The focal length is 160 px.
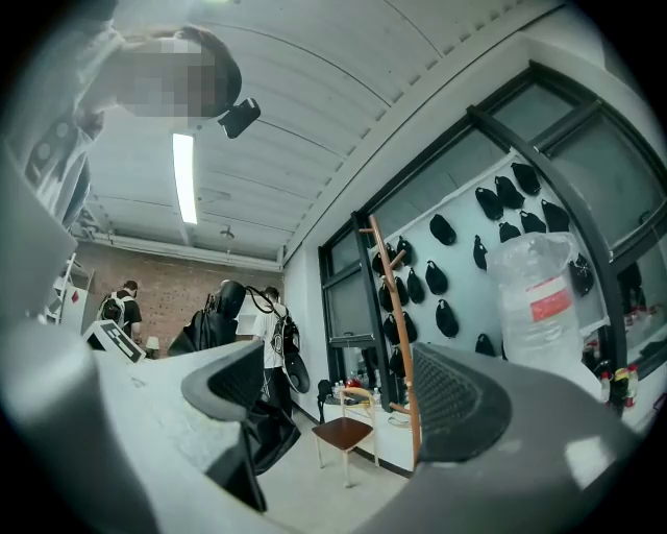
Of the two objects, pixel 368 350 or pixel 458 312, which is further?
pixel 368 350

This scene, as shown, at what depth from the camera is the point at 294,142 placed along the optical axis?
1.317 metres

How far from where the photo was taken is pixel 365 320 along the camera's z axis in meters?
1.613

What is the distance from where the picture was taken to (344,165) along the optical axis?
1596mm

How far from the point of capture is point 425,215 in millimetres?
1200

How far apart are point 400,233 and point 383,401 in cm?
158.2

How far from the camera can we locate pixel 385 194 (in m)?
1.625

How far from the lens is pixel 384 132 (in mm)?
1159

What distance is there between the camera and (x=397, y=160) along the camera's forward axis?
128.9 centimetres

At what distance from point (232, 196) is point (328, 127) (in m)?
1.463

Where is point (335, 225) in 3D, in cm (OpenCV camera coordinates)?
(2.9, -59.0, 218.7)

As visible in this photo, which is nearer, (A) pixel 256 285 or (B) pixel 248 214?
(B) pixel 248 214

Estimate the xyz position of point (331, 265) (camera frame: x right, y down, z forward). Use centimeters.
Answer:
(-1.8, -3.3, 253.4)

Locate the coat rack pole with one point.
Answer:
[402,330]

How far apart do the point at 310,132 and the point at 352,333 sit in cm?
217.3

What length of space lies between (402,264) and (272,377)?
1846 millimetres

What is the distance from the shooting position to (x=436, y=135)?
39.56 inches

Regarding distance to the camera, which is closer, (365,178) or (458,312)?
(458,312)
